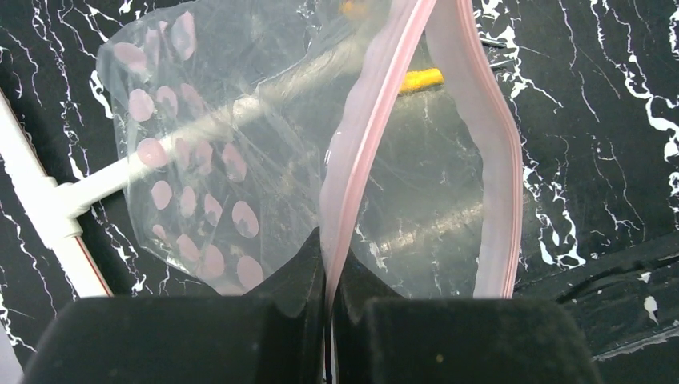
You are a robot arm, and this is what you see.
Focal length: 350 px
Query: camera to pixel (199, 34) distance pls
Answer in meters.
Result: 0.344 m
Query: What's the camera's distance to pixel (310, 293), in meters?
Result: 0.081 m
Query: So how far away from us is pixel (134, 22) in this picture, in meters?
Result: 0.350 m
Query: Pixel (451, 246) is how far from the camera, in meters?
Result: 0.352 m
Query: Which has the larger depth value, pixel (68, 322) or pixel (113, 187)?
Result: pixel (113, 187)
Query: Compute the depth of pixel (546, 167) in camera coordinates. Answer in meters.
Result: 0.344 m
